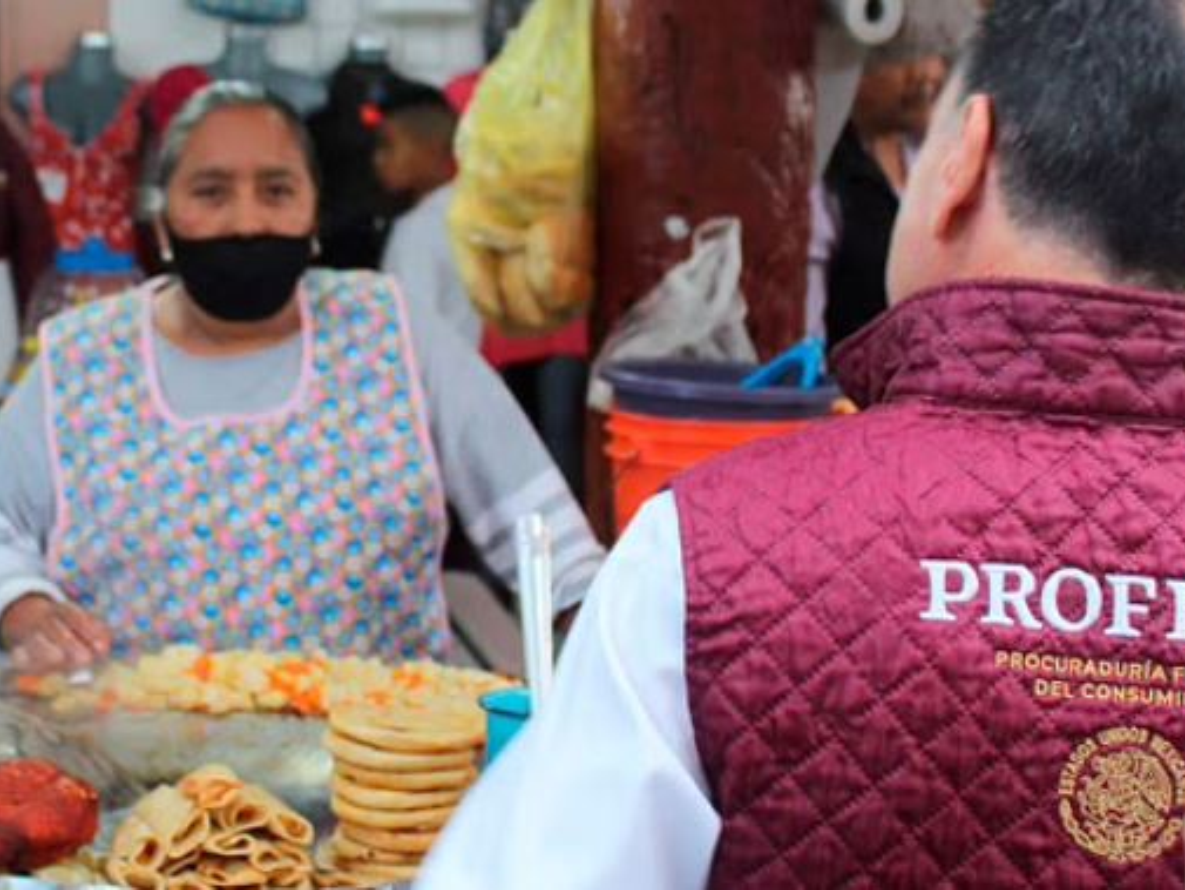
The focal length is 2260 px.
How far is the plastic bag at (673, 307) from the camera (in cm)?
335.2
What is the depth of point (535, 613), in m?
2.010
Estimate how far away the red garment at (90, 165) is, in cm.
422.3
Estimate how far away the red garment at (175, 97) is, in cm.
373.8
